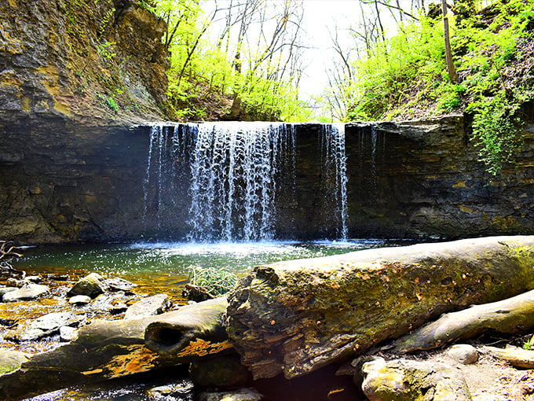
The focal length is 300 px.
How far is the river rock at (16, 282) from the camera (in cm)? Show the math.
Opposite edges: (6, 281), (24, 283)
True size: about 28.2 cm
Size in pixels = sqrt((24 - 6)^2 + (283 - 281)^2) = 18 px
Depth = focal length * true size / size in pixels = 300 * 28.2 / 18 = 470.0 cm
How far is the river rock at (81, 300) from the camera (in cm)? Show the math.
Opposite edges: (68, 300), (91, 300)
True size: about 28.6 cm
Size in pixels = 91 - 68 = 23 px
Depth = focal length * true size / size in pixels = 300 * 28.6 / 23 = 373.0 cm
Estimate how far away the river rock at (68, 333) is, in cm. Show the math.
Opposite edges: (59, 333), (77, 333)
True size: about 17.0 cm
Size in pixels = 77 - 59 = 18 px
Depth = focal length * true size / size in pixels = 300 * 17.0 / 18 = 283.3 cm
